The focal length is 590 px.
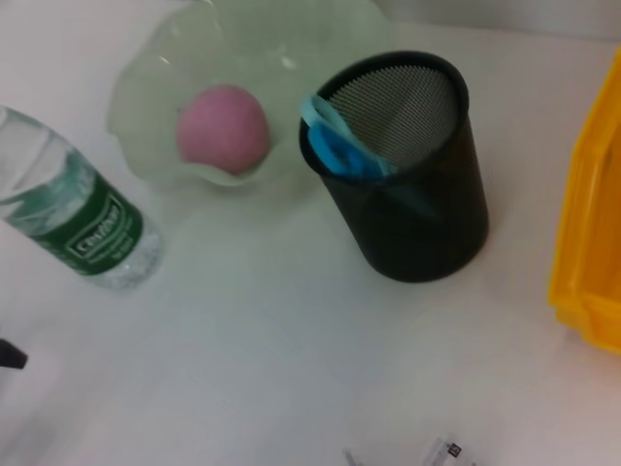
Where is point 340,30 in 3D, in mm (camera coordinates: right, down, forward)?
(18, -157, 456)

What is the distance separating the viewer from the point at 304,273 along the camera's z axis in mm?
372

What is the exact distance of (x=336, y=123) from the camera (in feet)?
0.98

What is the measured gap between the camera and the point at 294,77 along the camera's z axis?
0.48 metres

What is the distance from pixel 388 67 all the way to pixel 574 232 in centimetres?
12.6

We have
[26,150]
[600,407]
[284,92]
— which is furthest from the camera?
[284,92]

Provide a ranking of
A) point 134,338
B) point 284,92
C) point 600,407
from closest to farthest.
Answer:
point 600,407 < point 134,338 < point 284,92

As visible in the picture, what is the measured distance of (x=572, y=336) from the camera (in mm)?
296

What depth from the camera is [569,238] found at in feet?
0.77

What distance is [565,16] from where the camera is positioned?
39.3 centimetres

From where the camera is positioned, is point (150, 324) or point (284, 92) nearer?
point (150, 324)

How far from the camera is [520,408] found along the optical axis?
286 millimetres

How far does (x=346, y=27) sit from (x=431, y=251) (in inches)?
8.60

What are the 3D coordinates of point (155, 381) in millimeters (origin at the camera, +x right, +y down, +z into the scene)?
(-100, 91, 366)

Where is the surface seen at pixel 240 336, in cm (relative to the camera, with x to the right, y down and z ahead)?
(-4.7, 6.3, 36.2)

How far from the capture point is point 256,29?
49.3 cm

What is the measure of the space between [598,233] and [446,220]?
0.07 m

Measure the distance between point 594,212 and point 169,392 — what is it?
10.11 inches

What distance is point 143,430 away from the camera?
1.149 ft

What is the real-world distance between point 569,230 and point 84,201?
0.27 m

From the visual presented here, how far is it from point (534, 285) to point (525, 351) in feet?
0.12

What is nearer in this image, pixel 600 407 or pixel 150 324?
pixel 600 407
